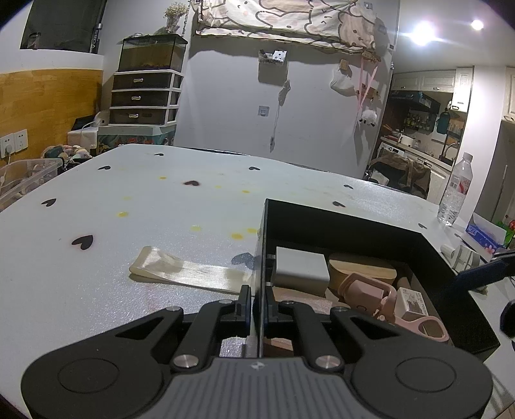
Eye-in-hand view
the grey-white block @ (303, 271) measured width: 52 millimetres
